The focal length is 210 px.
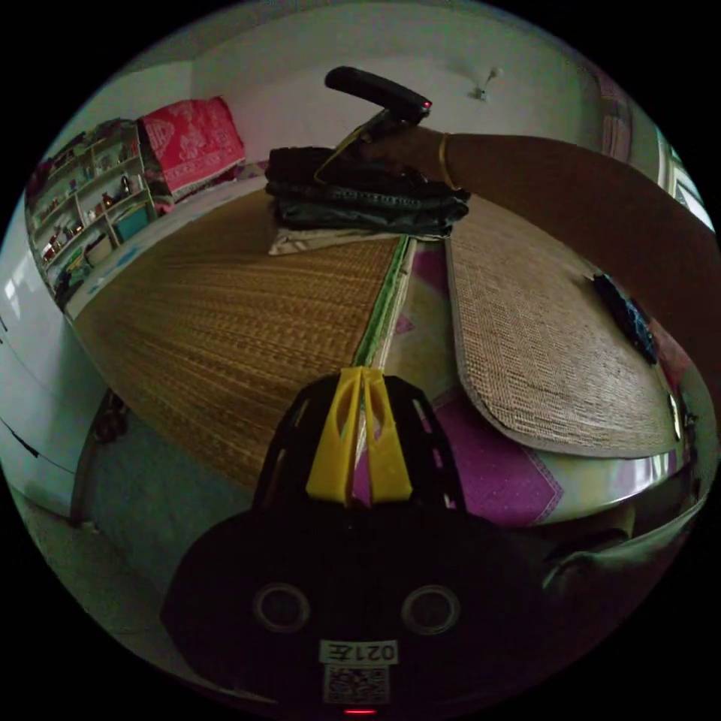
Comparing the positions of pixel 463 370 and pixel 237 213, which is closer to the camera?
pixel 463 370

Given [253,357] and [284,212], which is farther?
[284,212]

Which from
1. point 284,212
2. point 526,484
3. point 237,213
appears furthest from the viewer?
point 237,213

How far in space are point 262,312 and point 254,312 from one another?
0.047ft

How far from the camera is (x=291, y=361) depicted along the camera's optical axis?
0.258 meters

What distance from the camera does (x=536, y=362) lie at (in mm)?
295

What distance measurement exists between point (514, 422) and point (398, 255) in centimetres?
39.1

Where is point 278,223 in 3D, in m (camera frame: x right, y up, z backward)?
(-0.196, 0.332, -0.398)

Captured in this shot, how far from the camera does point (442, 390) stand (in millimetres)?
271

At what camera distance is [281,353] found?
264 millimetres

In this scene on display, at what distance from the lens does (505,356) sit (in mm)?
296

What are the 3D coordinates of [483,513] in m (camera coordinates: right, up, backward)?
(0.134, -0.162, -0.182)

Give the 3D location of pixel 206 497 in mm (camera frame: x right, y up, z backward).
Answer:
(-164, -134, -159)

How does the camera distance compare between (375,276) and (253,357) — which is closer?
(253,357)

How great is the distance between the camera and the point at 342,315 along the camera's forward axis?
12.22 inches

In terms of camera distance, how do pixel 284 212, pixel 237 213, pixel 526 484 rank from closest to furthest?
pixel 526 484 → pixel 284 212 → pixel 237 213

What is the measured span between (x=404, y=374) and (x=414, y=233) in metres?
0.400

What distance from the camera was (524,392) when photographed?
26.0 cm

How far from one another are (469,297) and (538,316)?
0.185m

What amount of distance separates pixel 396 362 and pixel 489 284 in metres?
0.324

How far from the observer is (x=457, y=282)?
40.1 centimetres

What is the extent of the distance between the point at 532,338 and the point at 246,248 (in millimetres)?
679

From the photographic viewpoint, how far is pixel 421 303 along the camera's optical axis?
14.68 inches
